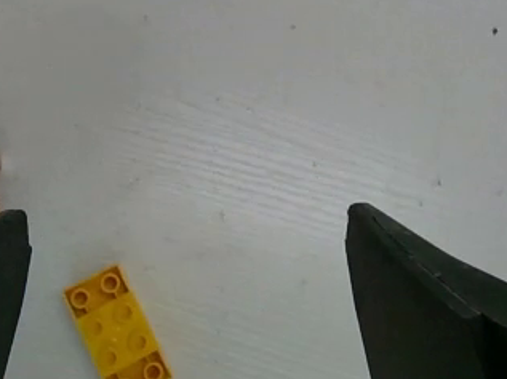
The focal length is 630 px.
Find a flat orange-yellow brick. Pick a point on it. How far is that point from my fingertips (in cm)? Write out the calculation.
Where the fingertips would meet: at (187, 219), depth ≈ 14.9 cm
Flat orange-yellow brick: at (119, 336), depth ≈ 30.8 cm
Ahead = object depth − fingertip depth = 30.8 − 14.9 = 15.9 cm
Right of the fingertips ≈ -3.9 cm
Down from the fingertips ≈ 7.8 cm
Distance = √(ahead² + right² + down²) = √(15.9² + (-3.9)² + 7.8²) = 18.1 cm
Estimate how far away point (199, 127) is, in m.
0.355
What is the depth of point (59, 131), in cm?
34.5
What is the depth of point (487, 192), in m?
0.367
